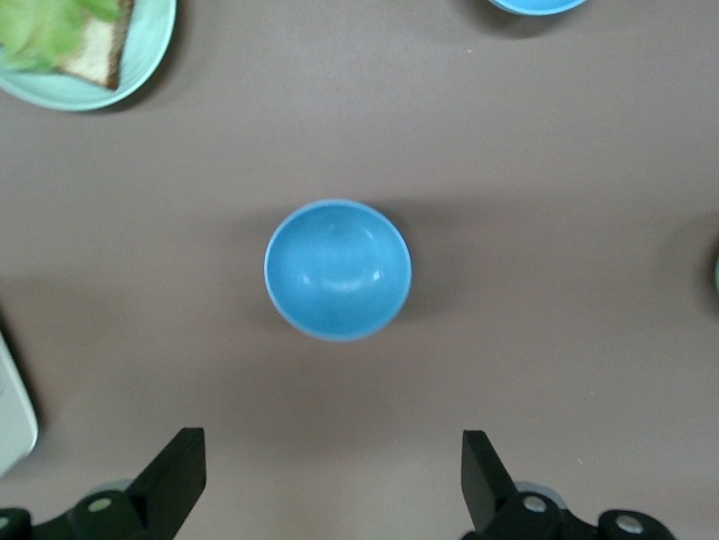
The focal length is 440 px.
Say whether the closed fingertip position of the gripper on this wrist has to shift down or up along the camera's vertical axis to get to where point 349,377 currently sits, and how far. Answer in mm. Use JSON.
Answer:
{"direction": "down", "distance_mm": 54}

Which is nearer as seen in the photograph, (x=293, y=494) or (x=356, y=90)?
(x=356, y=90)

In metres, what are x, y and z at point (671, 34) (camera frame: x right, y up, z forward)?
(0.275, 0.214, 0.385)

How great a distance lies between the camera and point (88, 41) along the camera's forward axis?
36.8 cm

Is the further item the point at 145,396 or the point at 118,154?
the point at 145,396

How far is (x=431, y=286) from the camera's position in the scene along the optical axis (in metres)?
0.460

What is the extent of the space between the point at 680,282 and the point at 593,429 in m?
0.195

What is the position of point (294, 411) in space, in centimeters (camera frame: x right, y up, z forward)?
(-8.0, -15.9, 50.8)

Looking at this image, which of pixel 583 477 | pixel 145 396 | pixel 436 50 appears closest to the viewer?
pixel 436 50

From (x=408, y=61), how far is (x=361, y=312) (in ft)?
0.779

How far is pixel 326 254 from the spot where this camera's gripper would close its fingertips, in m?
0.279

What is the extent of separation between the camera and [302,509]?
55.5cm

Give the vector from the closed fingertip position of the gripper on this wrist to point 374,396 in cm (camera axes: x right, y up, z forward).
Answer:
(2.4, -7.8, 33.8)

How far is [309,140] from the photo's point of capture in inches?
16.26

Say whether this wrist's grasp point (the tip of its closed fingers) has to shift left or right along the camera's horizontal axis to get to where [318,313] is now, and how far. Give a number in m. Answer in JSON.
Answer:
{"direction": "left", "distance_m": 0.034}

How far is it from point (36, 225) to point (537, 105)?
1.662ft

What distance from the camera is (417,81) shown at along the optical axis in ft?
1.303

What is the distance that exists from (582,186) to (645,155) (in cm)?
6.4

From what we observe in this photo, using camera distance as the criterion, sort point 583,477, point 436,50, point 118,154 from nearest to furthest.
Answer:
point 436,50 → point 118,154 → point 583,477

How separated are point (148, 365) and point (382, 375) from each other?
264 millimetres

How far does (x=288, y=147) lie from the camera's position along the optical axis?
1.362 ft

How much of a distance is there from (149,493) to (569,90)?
1.447 ft

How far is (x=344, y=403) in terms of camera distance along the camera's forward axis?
1.656 feet

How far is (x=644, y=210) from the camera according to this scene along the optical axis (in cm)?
43.5

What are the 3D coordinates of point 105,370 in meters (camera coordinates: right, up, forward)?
(-0.293, -0.108, 0.490)

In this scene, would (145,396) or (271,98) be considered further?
(145,396)

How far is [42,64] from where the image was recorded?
1.217 ft
